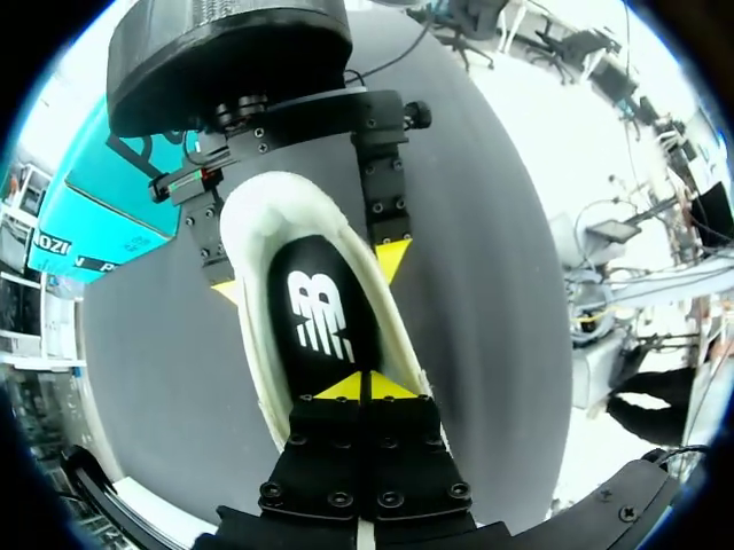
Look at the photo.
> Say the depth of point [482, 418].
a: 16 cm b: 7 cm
a
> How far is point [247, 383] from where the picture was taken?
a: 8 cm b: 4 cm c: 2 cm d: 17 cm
d
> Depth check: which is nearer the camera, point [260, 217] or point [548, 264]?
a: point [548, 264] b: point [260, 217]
b
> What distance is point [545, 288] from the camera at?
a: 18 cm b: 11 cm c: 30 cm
a
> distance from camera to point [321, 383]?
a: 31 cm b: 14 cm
b
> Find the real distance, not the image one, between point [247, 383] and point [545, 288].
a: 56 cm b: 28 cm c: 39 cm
b
